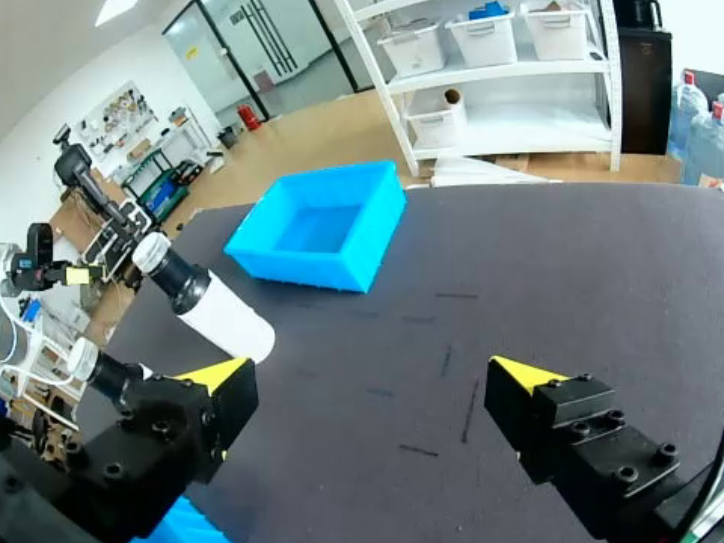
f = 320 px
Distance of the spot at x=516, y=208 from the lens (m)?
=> Approx. 0.359 metres.
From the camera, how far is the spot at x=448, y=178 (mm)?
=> Approx. 1472 millimetres.
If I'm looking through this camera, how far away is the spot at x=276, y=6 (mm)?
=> Approx. 2621 millimetres.
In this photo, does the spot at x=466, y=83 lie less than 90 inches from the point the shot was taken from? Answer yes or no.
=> Yes.
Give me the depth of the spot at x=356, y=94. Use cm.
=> Approx. 332.1 centimetres.
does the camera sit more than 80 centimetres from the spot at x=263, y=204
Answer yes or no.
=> No.
